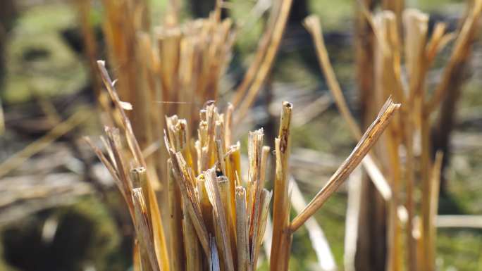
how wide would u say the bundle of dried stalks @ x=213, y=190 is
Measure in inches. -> approx. 3 in
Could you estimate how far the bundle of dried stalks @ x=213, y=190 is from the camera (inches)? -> approx. 10 in
